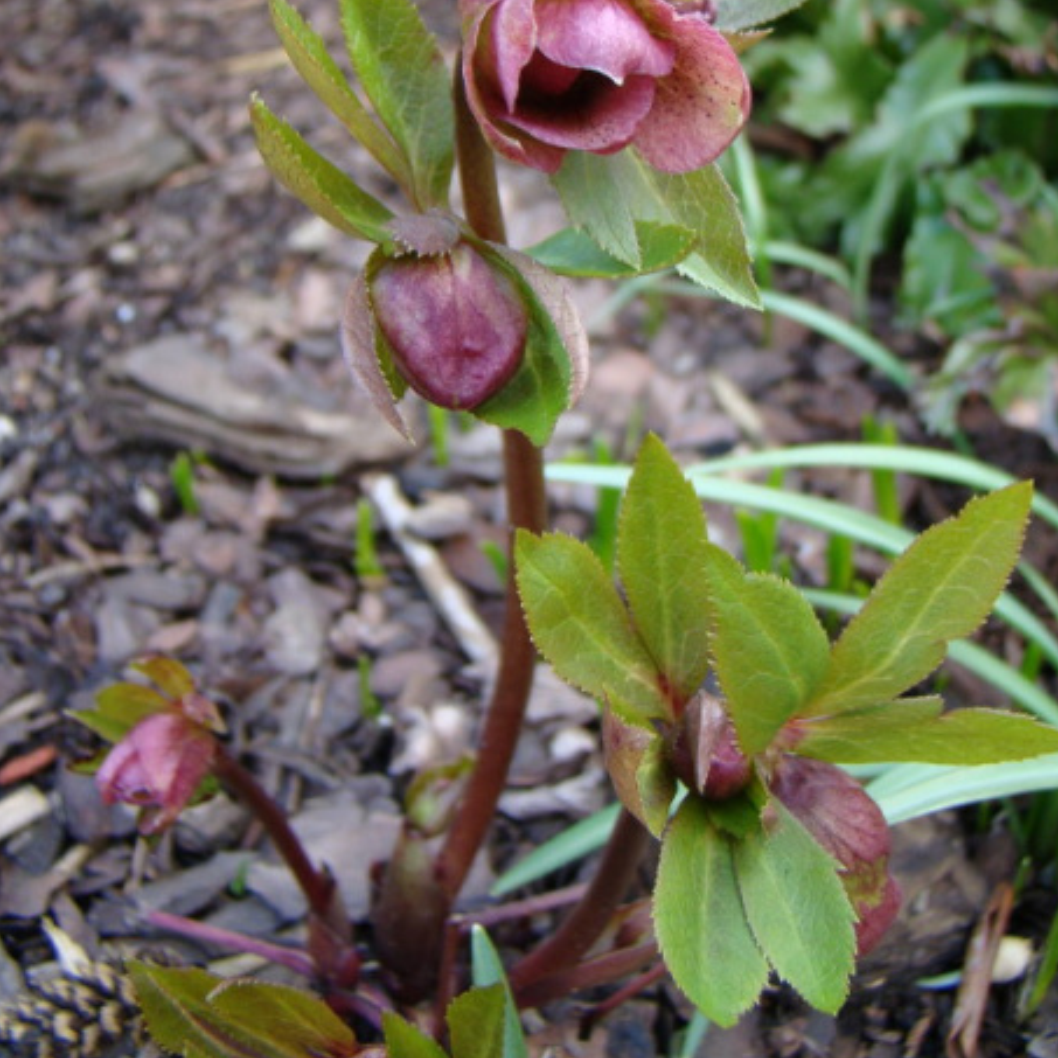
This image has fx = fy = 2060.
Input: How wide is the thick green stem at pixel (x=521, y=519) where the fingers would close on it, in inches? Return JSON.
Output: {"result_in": 0.4}
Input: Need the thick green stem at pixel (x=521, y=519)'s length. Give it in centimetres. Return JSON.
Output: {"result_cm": 18.9}
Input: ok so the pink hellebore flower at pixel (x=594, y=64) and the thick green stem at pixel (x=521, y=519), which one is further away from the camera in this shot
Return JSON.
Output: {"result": "thick green stem"}
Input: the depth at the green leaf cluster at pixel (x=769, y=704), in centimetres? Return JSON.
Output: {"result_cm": 38.8}
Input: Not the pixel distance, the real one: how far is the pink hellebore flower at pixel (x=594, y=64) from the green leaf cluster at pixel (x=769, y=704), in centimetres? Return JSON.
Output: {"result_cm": 12.5}
